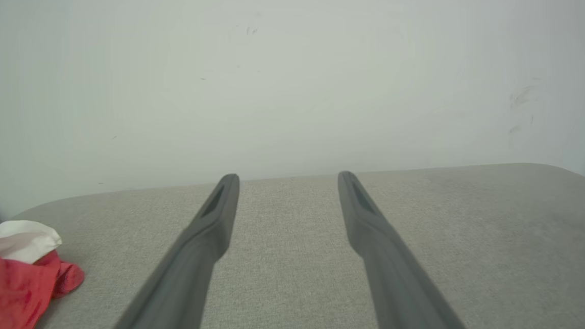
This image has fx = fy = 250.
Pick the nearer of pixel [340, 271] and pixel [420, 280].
pixel [420, 280]

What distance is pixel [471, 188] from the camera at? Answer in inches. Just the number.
16.3

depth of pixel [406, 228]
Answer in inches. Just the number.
12.6

